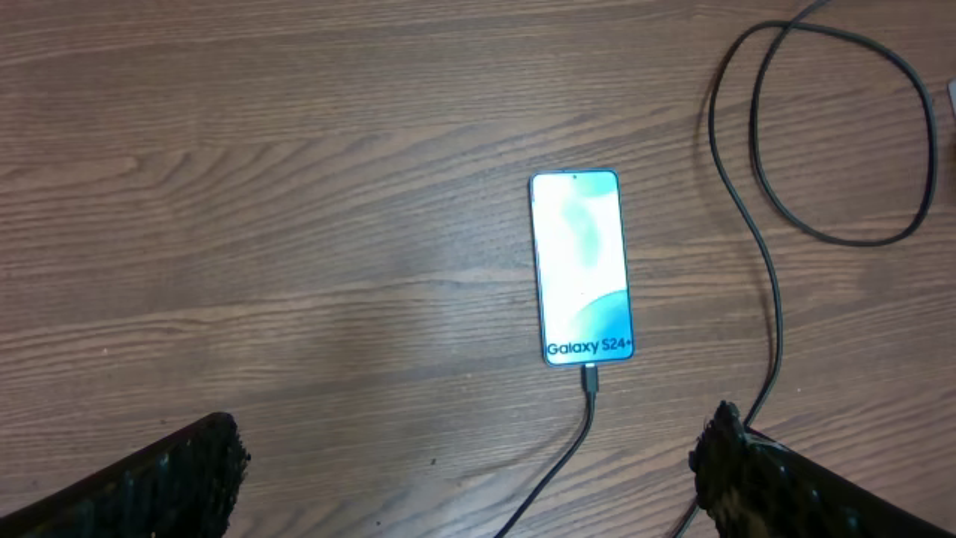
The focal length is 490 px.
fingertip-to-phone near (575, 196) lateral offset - right by 8.0 centimeters
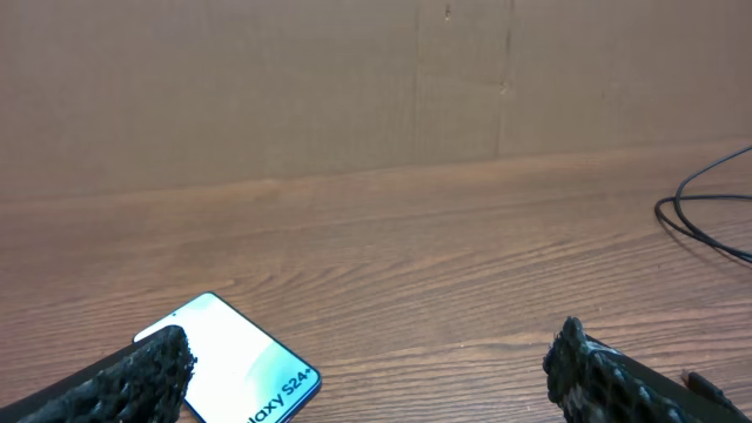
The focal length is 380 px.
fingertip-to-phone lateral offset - left by 8.7 centimeters
